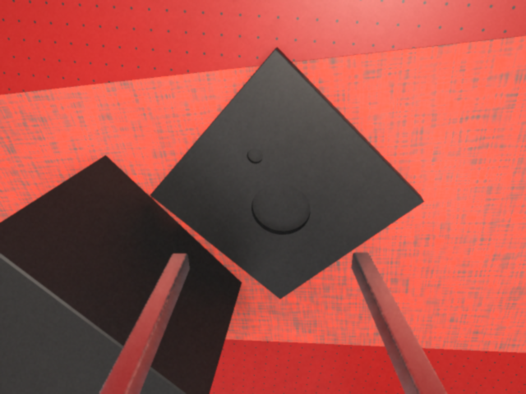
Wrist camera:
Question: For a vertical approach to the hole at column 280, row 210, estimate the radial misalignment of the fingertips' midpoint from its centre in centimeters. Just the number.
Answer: 0.4

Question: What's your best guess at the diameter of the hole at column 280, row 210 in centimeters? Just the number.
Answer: 3.6

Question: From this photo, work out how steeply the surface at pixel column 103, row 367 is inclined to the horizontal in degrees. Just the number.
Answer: 0

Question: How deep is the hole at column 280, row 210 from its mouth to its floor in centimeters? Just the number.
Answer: 0.4

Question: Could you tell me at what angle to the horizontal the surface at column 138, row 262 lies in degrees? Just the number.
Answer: 90

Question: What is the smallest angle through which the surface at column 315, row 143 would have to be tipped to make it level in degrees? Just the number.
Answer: 0

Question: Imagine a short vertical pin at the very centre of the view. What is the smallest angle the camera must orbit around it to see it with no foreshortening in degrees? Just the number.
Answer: 61

